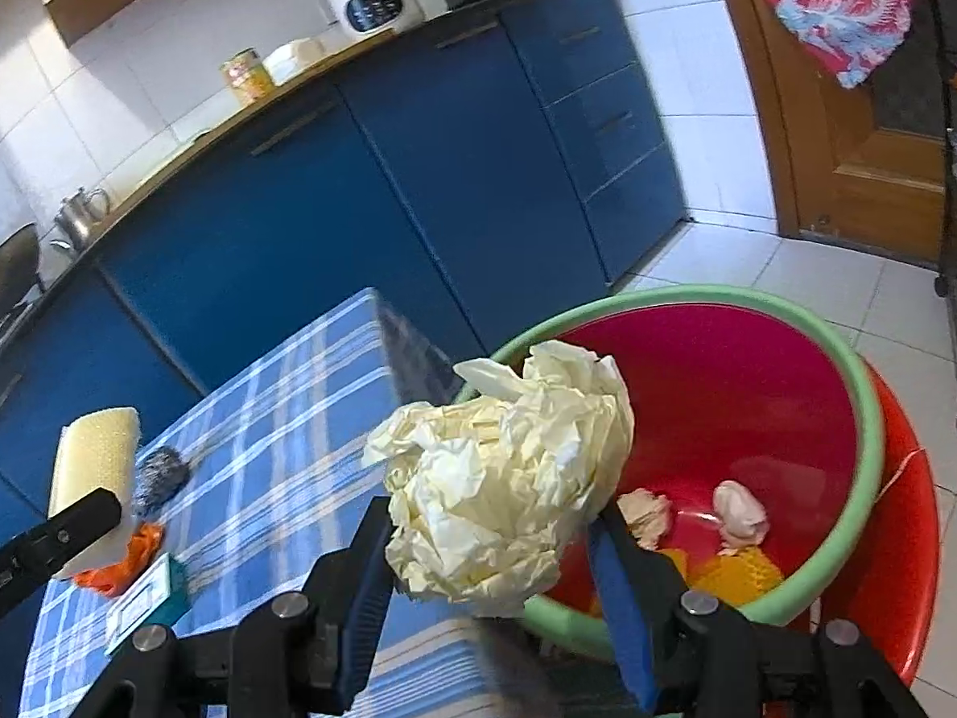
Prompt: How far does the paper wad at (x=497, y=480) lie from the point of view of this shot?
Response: 3.6 in.

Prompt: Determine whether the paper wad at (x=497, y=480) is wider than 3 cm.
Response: Yes.

